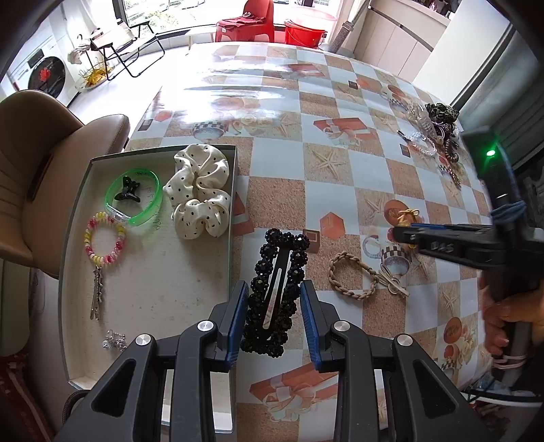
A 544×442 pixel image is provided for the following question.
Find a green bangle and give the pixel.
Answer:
(134, 197)

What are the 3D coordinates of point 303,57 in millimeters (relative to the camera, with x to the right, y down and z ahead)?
(64, -387, 341)

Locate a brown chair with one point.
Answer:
(51, 177)

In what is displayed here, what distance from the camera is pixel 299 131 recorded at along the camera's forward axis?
10.69 inches

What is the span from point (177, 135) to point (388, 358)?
0.320m

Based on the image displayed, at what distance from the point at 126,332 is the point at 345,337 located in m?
0.218

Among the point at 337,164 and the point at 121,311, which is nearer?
the point at 121,311

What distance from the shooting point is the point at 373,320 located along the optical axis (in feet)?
0.662

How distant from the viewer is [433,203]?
264 mm

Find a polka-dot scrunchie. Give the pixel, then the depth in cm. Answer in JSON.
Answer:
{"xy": [199, 194], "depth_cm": 19.7}

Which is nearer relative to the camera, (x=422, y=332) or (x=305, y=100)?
(x=422, y=332)

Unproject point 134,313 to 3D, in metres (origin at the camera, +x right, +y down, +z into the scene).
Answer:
(-0.146, 0.085, 0.172)

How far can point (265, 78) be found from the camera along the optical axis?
0.307 meters

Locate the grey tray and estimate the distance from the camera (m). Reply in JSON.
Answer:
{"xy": [153, 299], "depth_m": 0.180}

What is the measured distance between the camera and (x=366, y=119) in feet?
0.990

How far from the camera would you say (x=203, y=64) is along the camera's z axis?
312 mm

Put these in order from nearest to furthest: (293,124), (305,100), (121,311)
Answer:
1. (121,311)
2. (293,124)
3. (305,100)

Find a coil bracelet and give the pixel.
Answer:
(104,243)

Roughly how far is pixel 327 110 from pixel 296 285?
0.982 ft

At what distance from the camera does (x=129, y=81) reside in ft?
3.524

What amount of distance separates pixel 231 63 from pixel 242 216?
34.1cm

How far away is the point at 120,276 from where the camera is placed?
18.1 centimetres

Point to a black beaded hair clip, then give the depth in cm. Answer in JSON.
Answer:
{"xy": [277, 292], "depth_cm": 11.8}
